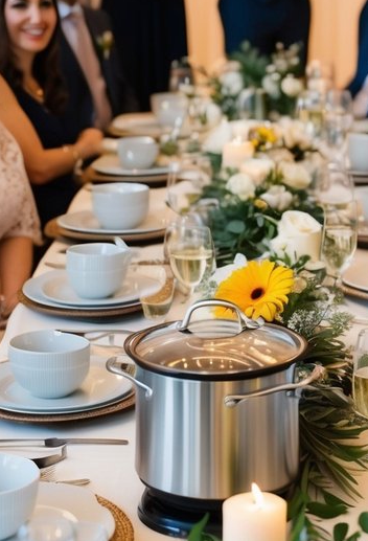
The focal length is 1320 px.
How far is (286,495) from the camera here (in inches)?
54.5

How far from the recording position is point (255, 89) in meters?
3.72

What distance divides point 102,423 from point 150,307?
18cm

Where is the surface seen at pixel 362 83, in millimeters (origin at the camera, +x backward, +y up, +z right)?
(-5006, 715, 681)

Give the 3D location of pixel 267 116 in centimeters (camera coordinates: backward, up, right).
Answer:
(-378, 44, 24)

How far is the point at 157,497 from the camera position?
1.41 meters

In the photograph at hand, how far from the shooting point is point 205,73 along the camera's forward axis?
4267 mm

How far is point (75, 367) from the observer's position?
67.7 inches

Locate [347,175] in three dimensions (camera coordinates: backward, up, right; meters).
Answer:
(-2.52, 0.18, 0.31)

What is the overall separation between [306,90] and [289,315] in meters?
2.41

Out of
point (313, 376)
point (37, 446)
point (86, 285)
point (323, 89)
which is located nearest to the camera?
point (313, 376)

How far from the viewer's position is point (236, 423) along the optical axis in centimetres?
130

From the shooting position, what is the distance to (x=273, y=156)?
9.42 feet

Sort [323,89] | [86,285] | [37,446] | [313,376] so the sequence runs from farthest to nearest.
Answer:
1. [323,89]
2. [86,285]
3. [37,446]
4. [313,376]

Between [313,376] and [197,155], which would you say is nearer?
[313,376]

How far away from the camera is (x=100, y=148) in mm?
3773

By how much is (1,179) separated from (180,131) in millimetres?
526

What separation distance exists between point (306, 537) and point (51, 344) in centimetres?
76

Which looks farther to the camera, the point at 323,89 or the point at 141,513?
the point at 323,89

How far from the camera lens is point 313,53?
7215 mm

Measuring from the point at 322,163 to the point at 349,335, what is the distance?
0.88 m

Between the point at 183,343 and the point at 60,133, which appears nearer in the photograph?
the point at 183,343

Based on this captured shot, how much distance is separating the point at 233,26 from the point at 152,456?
194 inches
